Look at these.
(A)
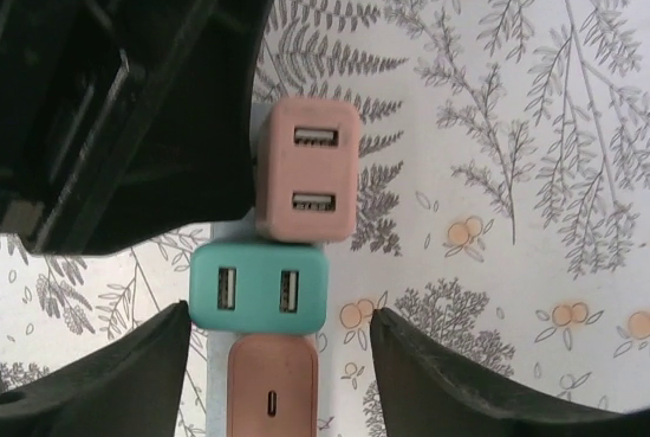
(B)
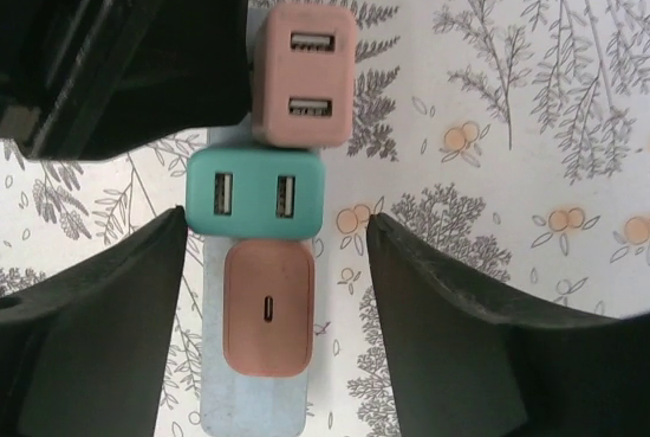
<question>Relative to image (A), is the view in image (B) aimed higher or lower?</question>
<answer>lower</answer>
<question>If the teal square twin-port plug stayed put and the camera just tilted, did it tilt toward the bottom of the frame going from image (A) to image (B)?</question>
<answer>yes</answer>
